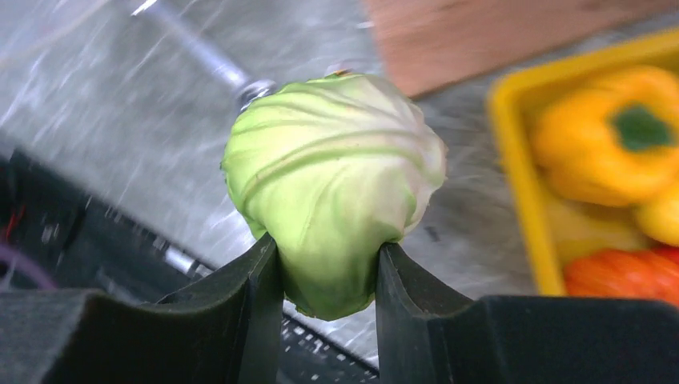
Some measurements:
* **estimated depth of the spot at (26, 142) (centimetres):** 37.4
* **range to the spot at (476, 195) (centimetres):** 27.5
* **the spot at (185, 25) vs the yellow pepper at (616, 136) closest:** yellow pepper at (616, 136)
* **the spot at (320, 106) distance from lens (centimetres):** 11.5
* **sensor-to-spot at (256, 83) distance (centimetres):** 31.8
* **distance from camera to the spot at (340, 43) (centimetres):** 30.5
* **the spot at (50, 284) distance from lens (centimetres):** 35.3
